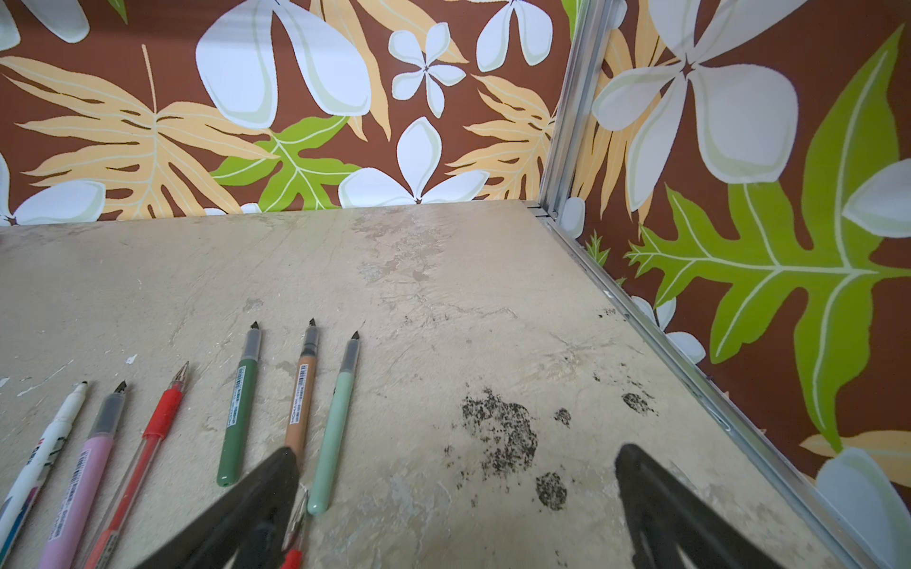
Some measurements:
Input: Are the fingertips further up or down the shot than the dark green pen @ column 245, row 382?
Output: Down
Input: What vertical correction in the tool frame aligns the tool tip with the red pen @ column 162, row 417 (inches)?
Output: Down: 2.7 in
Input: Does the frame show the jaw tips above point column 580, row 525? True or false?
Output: True
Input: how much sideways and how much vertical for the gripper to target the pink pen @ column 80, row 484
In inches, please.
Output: Left: 7.6 in; down: 2.8 in
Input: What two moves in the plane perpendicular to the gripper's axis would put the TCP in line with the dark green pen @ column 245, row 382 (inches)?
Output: Left: 5.6 in; down: 2.5 in
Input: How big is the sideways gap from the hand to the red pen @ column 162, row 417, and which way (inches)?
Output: Left: 7.1 in
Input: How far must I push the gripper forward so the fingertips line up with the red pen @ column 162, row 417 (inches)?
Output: Approx. 3.0 in
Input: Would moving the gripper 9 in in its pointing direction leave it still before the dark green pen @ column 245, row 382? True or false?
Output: False
